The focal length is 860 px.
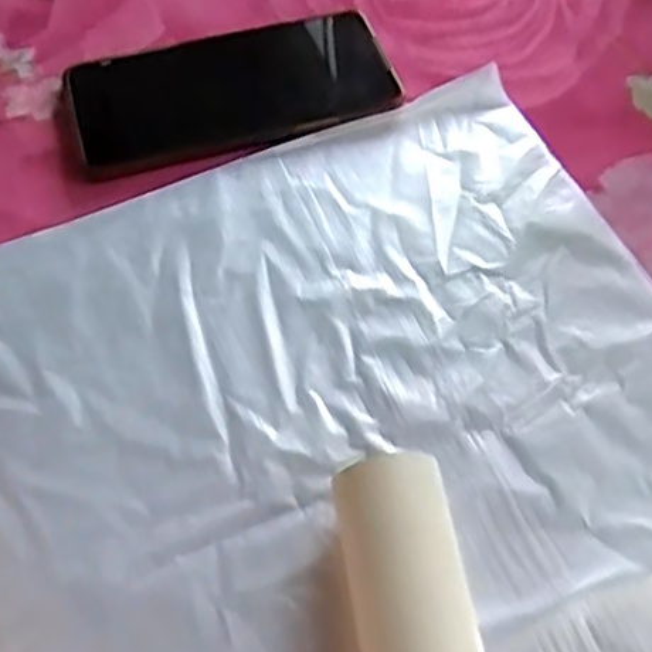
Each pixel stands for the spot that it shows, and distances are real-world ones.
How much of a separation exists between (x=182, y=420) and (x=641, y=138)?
265mm

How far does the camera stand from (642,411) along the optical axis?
34.9cm

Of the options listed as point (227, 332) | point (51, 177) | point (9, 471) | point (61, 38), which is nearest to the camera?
point (9, 471)

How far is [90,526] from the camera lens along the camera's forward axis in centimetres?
32.6

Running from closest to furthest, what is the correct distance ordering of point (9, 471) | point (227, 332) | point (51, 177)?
1. point (9, 471)
2. point (227, 332)
3. point (51, 177)

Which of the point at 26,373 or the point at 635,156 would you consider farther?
the point at 635,156

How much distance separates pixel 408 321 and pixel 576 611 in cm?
13.2

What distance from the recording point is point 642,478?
1.093 feet

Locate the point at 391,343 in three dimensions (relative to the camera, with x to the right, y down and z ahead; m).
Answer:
(0.028, 0.007, 0.365)

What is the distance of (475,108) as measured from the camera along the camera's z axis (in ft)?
1.414

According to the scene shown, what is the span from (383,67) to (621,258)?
0.505ft

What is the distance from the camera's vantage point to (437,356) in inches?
14.26

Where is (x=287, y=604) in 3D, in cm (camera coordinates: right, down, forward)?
(-1.4, 10.0, 31.3)

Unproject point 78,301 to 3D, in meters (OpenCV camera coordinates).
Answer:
(-0.106, -0.011, 0.371)

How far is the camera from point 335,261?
38.6 cm

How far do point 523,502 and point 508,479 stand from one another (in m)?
0.010

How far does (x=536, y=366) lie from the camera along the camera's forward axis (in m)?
0.361

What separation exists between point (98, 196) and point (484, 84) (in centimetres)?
19.9

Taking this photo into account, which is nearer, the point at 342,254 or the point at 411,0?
the point at 342,254

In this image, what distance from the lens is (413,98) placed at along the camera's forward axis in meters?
0.429

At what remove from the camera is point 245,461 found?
0.337m

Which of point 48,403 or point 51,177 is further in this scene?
point 51,177

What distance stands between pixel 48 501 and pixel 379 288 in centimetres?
16.0
